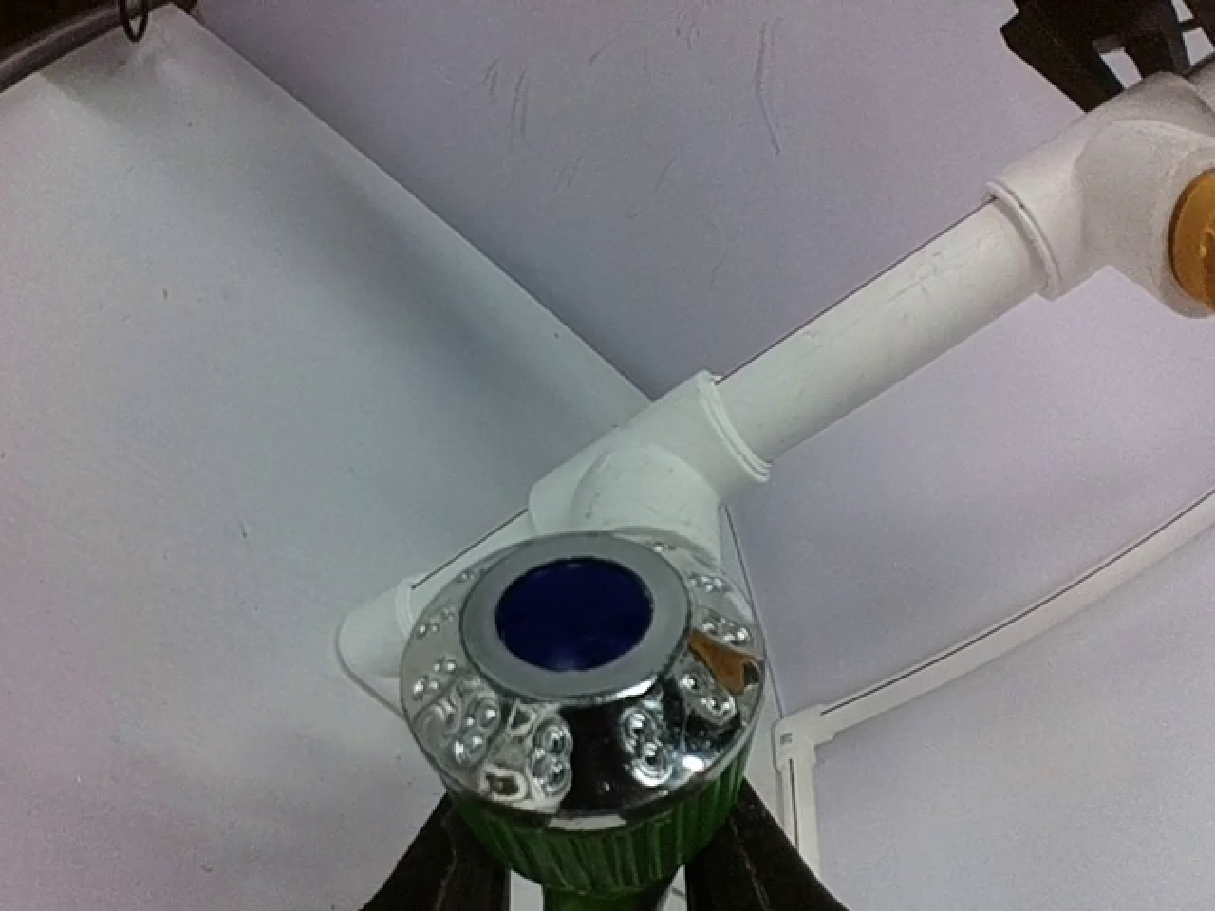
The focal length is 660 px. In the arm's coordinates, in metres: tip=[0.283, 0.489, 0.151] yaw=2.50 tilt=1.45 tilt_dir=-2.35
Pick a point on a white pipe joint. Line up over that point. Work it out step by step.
White pipe joint: pixel (1090, 198)
Going straight down, the gripper lands at: (224, 871)
Gap right in the picture ≈ 0.013 m
Gap up in the picture ≈ 0.081 m
Picture right, in the arm's axes = (cos(yaw), sin(yaw)) = (cos(2.50), sin(2.50)) = (-0.801, 0.598)
Picture up, in the arm's axes = (-sin(yaw), cos(yaw)) = (-0.598, -0.801)
Move = gap right × picture right + gap up × picture up = 0.013 × (-0.801, 0.598) + 0.081 × (-0.598, -0.801) = (-0.059, -0.057) m
Target = tip + move = (0.283, 0.489) + (-0.059, -0.057) = (0.224, 0.432) m
Length of the move = √((-0.059)² + (-0.057)²) = 0.082 m
Lined up to begin with (within 0.02 m)? 0.082 ≥ 0.02, so no
